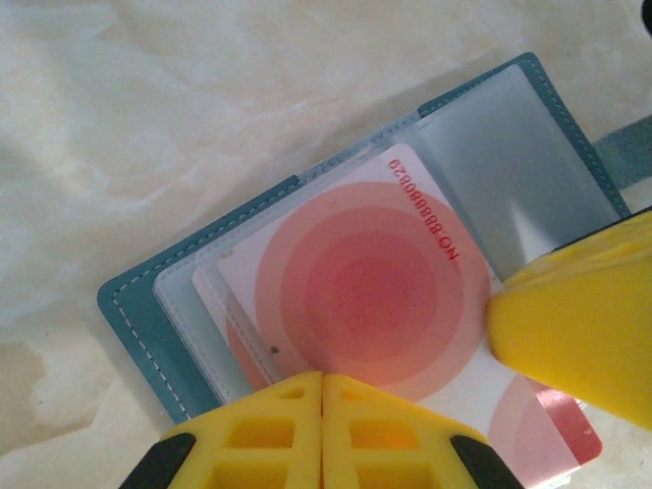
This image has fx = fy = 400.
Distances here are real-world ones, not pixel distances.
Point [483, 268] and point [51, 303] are 0.102 m apart.
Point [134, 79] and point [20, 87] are 0.026 m apart.
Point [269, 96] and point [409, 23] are 0.062 m apart.
